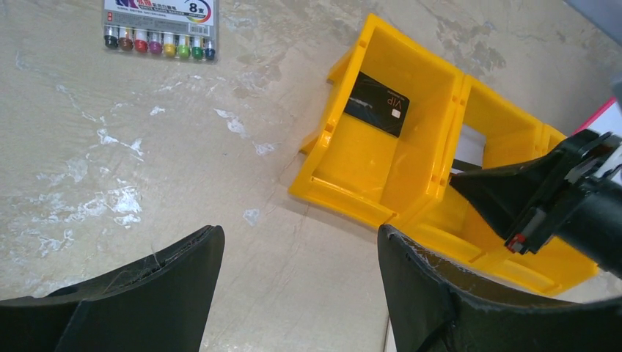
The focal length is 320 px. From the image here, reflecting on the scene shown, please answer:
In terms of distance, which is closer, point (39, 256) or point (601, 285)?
point (39, 256)

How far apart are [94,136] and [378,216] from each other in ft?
0.886

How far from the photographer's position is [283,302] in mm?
311

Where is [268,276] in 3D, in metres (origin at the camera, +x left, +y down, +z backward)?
(0.047, 0.096, -0.308)

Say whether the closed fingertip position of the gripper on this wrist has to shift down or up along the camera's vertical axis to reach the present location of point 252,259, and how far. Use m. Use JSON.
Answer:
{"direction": "down", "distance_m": 0.053}

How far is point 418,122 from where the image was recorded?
0.351 metres

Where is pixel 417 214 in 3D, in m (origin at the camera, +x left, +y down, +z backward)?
(-0.099, 0.034, -0.305)

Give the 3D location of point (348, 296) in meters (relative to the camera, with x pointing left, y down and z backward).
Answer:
(-0.034, 0.125, -0.334)

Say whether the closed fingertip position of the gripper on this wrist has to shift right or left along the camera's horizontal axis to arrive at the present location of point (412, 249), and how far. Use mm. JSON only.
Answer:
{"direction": "right", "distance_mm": 40}

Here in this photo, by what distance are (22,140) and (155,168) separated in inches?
3.98

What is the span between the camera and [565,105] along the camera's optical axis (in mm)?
494

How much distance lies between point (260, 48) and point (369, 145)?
0.160m

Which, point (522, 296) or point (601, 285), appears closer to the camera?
point (522, 296)

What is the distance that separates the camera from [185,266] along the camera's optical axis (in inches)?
4.03

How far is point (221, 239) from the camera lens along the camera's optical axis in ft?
0.471

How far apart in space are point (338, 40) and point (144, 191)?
265 mm

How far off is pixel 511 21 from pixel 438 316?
1.818 feet

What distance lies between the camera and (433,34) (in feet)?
1.375

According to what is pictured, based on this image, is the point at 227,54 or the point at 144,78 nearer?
the point at 144,78

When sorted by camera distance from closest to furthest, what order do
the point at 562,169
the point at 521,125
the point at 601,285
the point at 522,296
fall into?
the point at 522,296
the point at 562,169
the point at 521,125
the point at 601,285

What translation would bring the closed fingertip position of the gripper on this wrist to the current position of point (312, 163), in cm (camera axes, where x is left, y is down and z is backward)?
(-0.4, -3.9, -12.7)

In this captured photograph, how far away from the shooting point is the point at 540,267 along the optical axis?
15.00 inches

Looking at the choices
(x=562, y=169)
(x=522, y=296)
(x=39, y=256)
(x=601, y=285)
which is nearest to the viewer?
(x=522, y=296)

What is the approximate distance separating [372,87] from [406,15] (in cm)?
12.6

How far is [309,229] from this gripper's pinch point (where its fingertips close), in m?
0.182

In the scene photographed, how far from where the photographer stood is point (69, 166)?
0.264 meters

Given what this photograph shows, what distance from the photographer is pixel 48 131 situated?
262 mm
